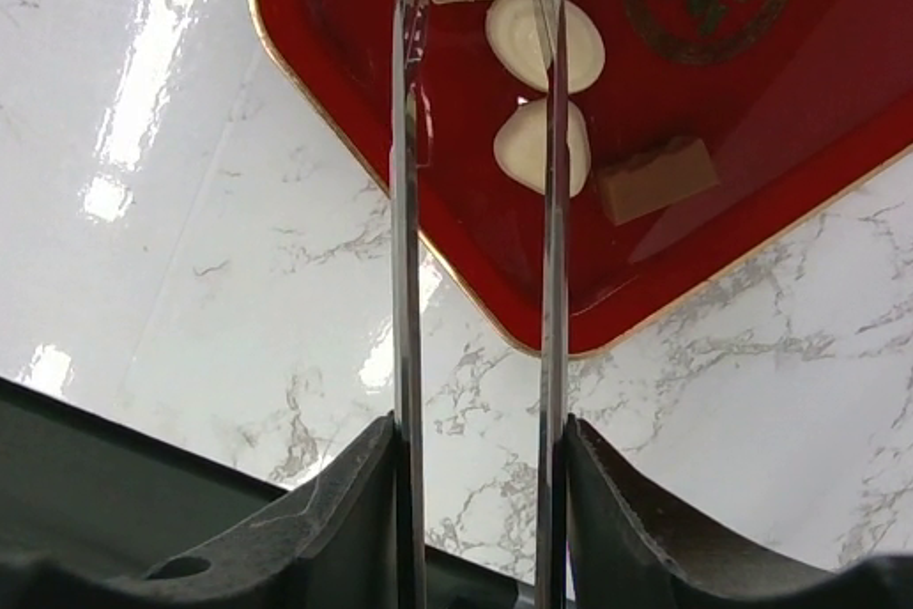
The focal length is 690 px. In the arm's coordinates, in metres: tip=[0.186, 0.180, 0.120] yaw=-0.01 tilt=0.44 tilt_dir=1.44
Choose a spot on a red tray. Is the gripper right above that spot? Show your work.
Red tray: at (867, 25)
Spot straight below the gripper: (466, 287)
Gap right in the image ≈ 0.130 m
Gap up in the image ≈ 0.080 m
Image right, in the arm's axes = (cos(yaw), sin(yaw)) = (cos(-0.01), sin(-0.01)) = (1.000, -0.010)
Image up, in the arm's axes = (-sin(yaw), cos(yaw)) = (0.010, 1.000)
Move = gap right * image right + gap up * image up = 0.130 * (1.000, -0.010) + 0.080 * (0.010, 1.000) = (0.131, 0.079) m
New position = tip + move = (0.186, 0.180) + (0.131, 0.079) = (0.317, 0.259) m
Distance to move = sqrt(0.131^2 + 0.079^2) = 0.153 m
Lined up (within 0.02 m)? 0.153 >= 0.02, so no
